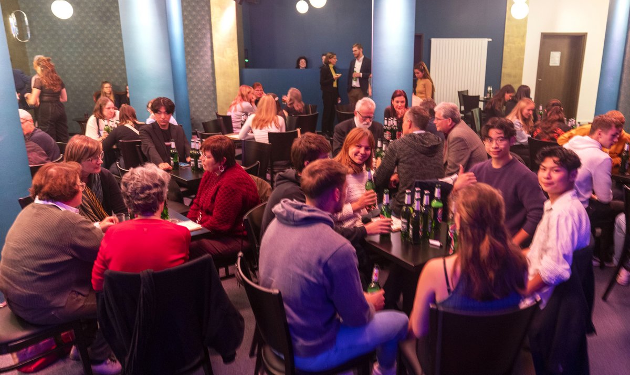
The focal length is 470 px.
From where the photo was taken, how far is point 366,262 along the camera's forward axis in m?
2.77

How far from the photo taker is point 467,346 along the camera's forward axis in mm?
1697

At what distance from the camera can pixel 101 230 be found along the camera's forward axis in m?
2.53

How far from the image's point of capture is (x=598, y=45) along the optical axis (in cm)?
1149

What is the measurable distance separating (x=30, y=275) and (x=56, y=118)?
6.26 m

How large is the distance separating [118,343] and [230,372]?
79cm

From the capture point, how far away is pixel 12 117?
3514mm

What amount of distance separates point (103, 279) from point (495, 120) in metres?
2.53

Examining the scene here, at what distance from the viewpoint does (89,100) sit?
11070 mm

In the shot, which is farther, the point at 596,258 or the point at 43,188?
the point at 596,258

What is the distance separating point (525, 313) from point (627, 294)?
2.54 meters

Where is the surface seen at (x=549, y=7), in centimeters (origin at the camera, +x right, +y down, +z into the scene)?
(561, -430, 1121)

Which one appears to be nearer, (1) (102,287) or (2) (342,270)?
(2) (342,270)

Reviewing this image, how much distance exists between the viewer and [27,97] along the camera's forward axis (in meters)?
7.69

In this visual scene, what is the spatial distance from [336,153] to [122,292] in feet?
10.6

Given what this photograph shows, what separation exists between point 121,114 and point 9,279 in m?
3.47

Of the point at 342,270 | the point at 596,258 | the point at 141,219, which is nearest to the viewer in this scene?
the point at 342,270

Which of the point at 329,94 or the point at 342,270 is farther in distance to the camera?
the point at 329,94

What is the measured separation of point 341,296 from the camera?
6.22ft

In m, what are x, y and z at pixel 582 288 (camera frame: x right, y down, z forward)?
(1.27, 0.48, 2.22)

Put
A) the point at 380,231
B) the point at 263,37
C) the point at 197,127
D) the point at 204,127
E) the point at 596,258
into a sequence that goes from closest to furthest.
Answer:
the point at 380,231 → the point at 596,258 → the point at 204,127 → the point at 197,127 → the point at 263,37

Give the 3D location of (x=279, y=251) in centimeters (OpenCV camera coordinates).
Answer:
(-15, 26, 193)

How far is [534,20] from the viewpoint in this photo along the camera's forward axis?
11273mm
